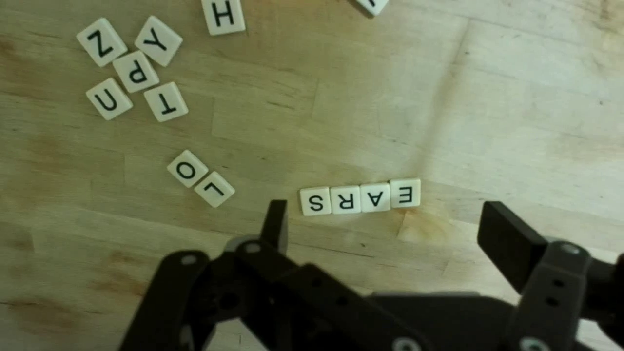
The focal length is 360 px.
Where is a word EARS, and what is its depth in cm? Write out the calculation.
Position in the image: (345, 200)
Edge pixels: (301, 203), (420, 192)
Size in pixels = sqrt((420 - 301)**2 + (203 - 192)**2) = 120 px
Physical size ~ 7.6 cm
Distance from the camera = focal length * physical size / size in pixels = 360 * 7.6 / 120 = 22.8 cm
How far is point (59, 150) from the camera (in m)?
0.220
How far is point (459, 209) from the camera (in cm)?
23.2
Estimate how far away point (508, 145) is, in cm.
21.2
